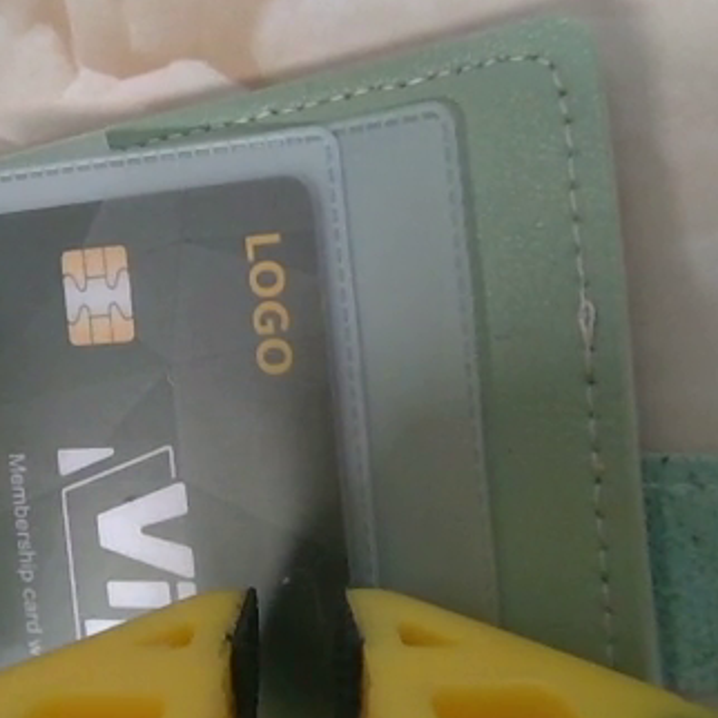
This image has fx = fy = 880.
Question: I need to center on the black card at 139,382. Shift left or right?
Answer: Left

Question: Would the gripper still be short of the black card at 139,382 after advancing 3 centimetres in the direction it points?
Answer: No

Question: If the end effector should aim straight at the card holder at 563,337, what in-plane move is needed?
Answer: Right by 2.5 centimetres, then up by 3.3 centimetres

